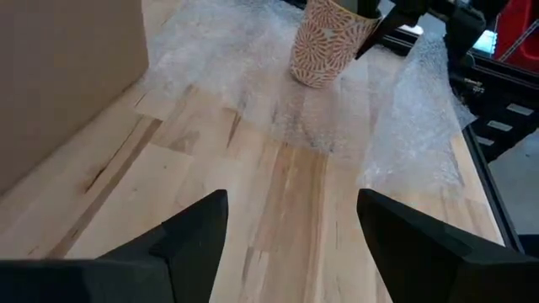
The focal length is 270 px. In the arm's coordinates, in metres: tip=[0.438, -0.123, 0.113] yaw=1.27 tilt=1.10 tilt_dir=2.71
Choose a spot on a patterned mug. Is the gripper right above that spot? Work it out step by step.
Patterned mug: at (324, 44)
Going straight down, the gripper lands at: (246, 288)
Offset right in the picture: about 0.063 m
Offset up in the picture: about 0.248 m
Picture right, in the arm's axes = (cos(yaw), sin(yaw)) = (cos(1.27), sin(1.27)) = (0.296, 0.955)
Picture up, in the arm's axes = (-sin(yaw), cos(yaw)) = (-0.955, 0.296)
Move = offset right * picture right + offset up * picture up = 0.063 * (0.296, 0.955) + 0.248 * (-0.955, 0.296) = (-0.218, 0.134) m
New position = tip + move = (0.438, -0.123) + (-0.218, 0.134) = (0.220, 0.011) m
Distance to move = sqrt((-0.218)^2 + 0.134^2) = 0.256 m
Lined up (within 0.02 m)? 0.256 >= 0.02, so no
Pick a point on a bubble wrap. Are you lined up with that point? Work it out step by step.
Bubble wrap: at (337, 109)
Going straight down, the gripper lands at: (246, 288)
Offset right in the picture: about 0.103 m
Offset up in the picture: about 0.219 m
Picture right, in the arm's axes = (cos(yaw), sin(yaw)) = (cos(1.27), sin(1.27)) = (0.296, 0.955)
Picture up, in the arm's axes = (-sin(yaw), cos(yaw)) = (-0.955, 0.296)
Move = offset right * picture right + offset up * picture up = 0.103 * (0.296, 0.955) + 0.219 * (-0.955, 0.296) = (-0.179, 0.163) m
New position = tip + move = (0.438, -0.123) + (-0.179, 0.163) = (0.259, 0.040) m
Distance to move = sqrt((-0.179)^2 + 0.163^2) = 0.242 m
Lined up (within 0.02 m)? 0.242 >= 0.02, so no
